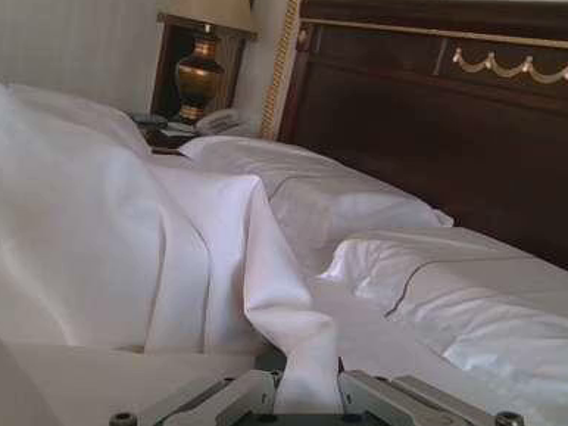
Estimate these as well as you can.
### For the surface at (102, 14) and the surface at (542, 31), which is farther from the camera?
surface at (102, 14)

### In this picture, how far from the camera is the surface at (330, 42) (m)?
1.97

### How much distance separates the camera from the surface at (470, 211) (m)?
1.45

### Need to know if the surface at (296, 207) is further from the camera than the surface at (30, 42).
no

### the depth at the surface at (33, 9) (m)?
3.20

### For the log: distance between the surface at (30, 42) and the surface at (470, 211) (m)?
2.79

